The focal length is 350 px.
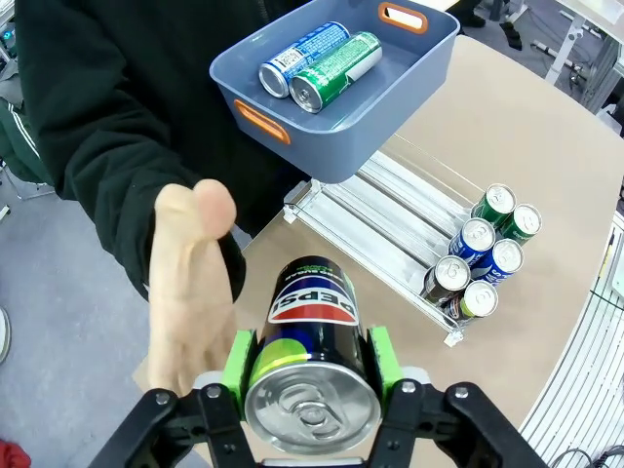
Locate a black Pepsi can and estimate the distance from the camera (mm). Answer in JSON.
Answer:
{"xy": [312, 310], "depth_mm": 137}

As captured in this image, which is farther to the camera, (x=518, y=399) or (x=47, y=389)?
(x=47, y=389)

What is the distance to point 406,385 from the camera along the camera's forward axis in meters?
0.102

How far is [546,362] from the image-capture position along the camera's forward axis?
50.9cm

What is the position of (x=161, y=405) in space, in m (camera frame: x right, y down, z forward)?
(-0.047, 0.053, 0.093)

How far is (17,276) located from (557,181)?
264.1 centimetres

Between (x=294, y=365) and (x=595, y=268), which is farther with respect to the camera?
(x=595, y=268)

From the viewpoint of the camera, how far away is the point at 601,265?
0.692 meters

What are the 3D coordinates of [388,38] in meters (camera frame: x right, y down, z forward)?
(0.114, -0.300, 0.466)

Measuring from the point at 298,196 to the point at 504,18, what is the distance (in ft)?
9.502

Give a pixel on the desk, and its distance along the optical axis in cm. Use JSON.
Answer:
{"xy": [507, 128], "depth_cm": 70.1}

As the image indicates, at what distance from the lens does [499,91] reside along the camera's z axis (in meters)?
0.746

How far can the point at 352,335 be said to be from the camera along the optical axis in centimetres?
13.1

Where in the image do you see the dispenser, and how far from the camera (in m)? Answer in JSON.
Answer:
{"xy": [385, 217], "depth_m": 0.636}

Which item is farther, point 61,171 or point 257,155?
point 257,155

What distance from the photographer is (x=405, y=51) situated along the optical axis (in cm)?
46.2

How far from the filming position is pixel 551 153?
2.198 ft

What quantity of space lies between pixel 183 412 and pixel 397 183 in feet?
2.042

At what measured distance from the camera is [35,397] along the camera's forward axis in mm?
1333

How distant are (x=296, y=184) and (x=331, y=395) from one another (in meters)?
0.621
